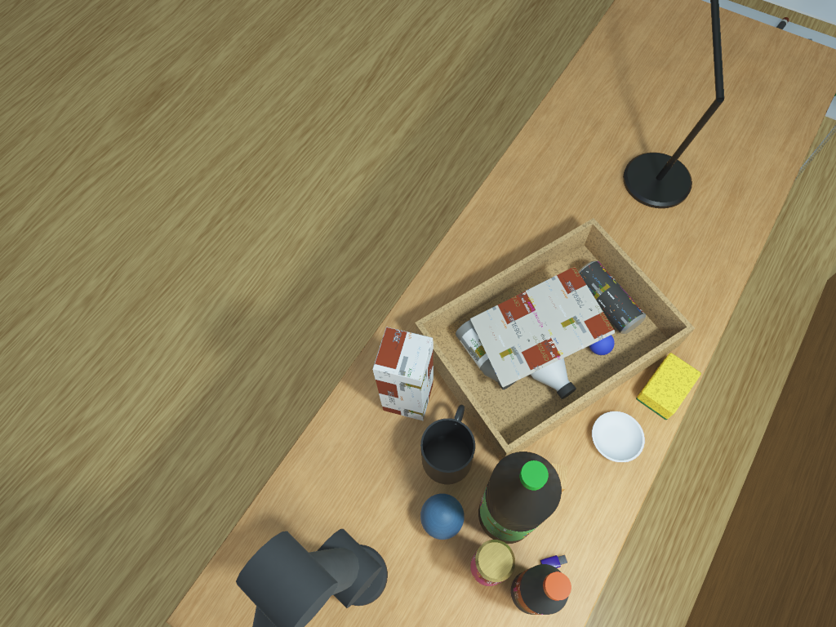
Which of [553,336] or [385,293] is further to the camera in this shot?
[385,293]

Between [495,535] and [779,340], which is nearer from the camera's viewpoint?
[495,535]

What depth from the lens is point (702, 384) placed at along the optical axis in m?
1.817

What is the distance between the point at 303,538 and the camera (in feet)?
3.200

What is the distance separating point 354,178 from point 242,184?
38.7 centimetres

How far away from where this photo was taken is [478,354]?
105.2 centimetres

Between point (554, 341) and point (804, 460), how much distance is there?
820 mm

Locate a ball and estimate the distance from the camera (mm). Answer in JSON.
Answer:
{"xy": [442, 516], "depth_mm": 921}

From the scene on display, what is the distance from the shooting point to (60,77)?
240.9 centimetres

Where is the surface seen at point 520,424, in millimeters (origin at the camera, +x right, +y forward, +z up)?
(170, 1041, -185)

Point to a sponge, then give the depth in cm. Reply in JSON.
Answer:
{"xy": [669, 386], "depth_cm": 102.6}

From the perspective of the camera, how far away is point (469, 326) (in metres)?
1.067

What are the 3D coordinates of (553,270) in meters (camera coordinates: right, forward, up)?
(0.252, 1.166, 0.080)

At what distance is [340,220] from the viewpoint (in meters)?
2.093

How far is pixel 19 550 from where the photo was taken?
1.665 metres

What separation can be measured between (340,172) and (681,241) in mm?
1301

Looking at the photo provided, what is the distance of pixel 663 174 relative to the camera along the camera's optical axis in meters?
1.204

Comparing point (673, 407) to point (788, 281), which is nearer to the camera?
point (673, 407)

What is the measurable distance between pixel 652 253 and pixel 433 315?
449mm
